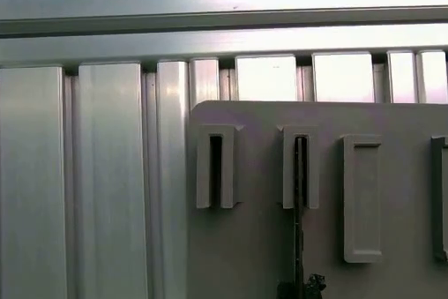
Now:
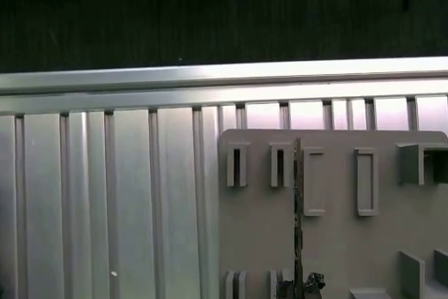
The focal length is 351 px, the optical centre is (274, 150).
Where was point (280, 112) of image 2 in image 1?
[296, 72]
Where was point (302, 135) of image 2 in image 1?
[338, 112]
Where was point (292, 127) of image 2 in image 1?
[318, 98]
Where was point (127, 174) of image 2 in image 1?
[22, 181]
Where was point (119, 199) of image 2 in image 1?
[6, 227]
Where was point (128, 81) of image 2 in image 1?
[27, 16]
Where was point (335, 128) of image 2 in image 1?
[395, 100]
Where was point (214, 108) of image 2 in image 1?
[181, 65]
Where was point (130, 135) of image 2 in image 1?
[28, 111]
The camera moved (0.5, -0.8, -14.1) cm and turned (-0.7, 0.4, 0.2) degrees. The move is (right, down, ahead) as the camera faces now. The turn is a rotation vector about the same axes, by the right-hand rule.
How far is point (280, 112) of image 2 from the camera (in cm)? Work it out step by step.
Same point in image 1: (296, 72)
Lens distortion: small
Without the rotation = (296, 72) rotated by (0.7, -0.4, -0.2) degrees = (293, 67)
Parallax in y = 67 - 112 = -45 px
Pixels from centre = 67 - 150 = -83 px
Depth = (focal length · move down - pixels from centre · move ahead) / parallax = (351 · (-0.8) - (-83) · (-14.1)) / (-45) = (-280.8 - 1170.3) / (-45) = -1451.1 / (-45) = 32.2 cm
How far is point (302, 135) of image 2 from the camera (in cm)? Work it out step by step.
Same point in image 1: (338, 112)
Lens distortion: small
Without the rotation = (338, 112) rotated by (0.7, -0.4, -0.2) degrees = (335, 107)
Parallax in x = 335 - 302 = 33 px
Pixels from centre = 335 - 274 = 61 px
Depth = (focal length · move right - pixels from centre · move ahead) / parallax = (351 · 0.5 - 61 · (-14.1)) / 33 = (175.5 - (-860.1)) / 33 = 1035.6 / 33 = 31.4 cm
